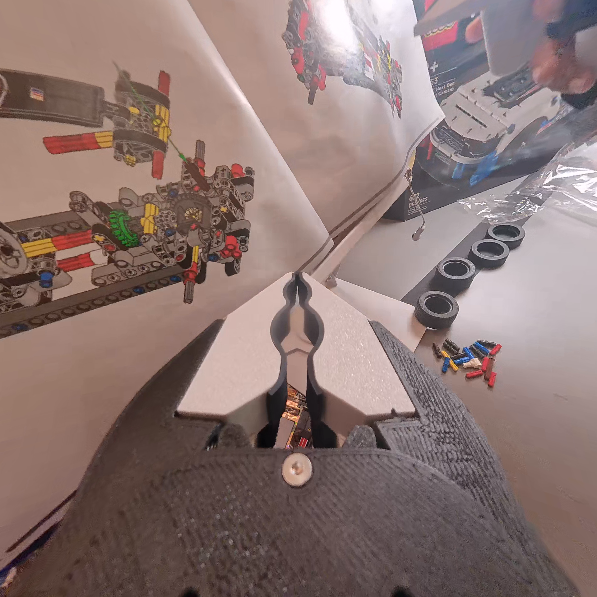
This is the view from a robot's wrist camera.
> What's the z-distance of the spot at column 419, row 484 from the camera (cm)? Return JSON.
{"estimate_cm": 4.8}
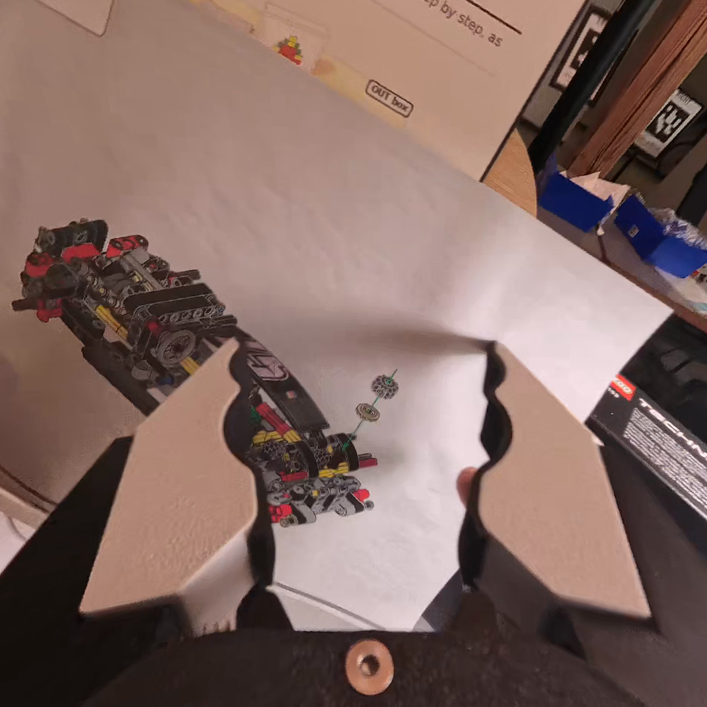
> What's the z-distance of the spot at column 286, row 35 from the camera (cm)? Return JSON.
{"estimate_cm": 14.0}
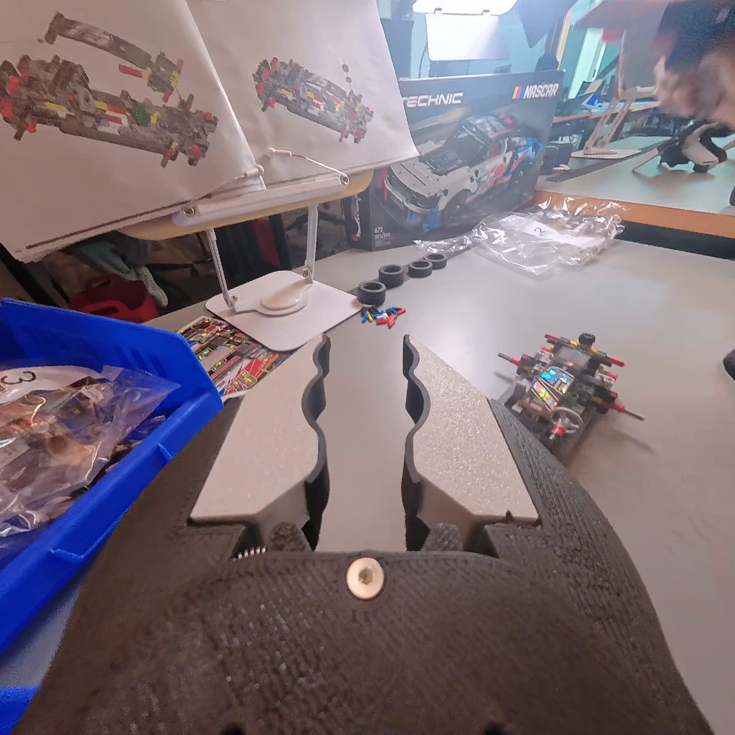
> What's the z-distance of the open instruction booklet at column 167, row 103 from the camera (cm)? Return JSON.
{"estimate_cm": 27.6}
